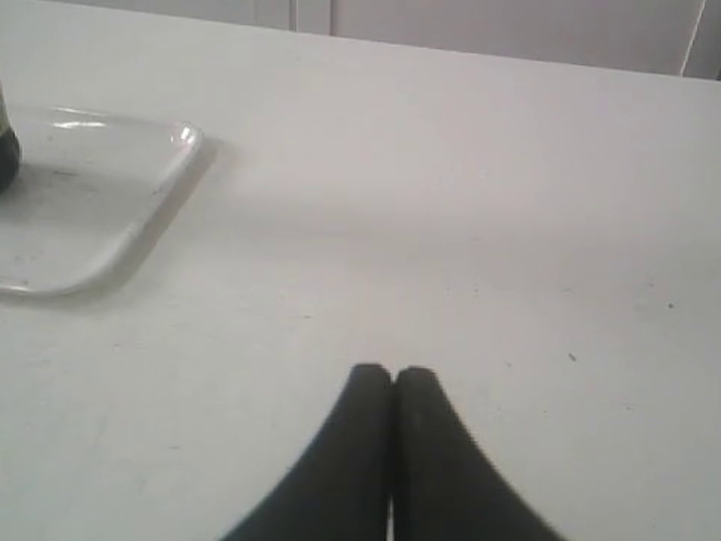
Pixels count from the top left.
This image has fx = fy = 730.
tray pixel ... (82, 219)
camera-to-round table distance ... Can't see any round table.
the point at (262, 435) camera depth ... 12.6 in.
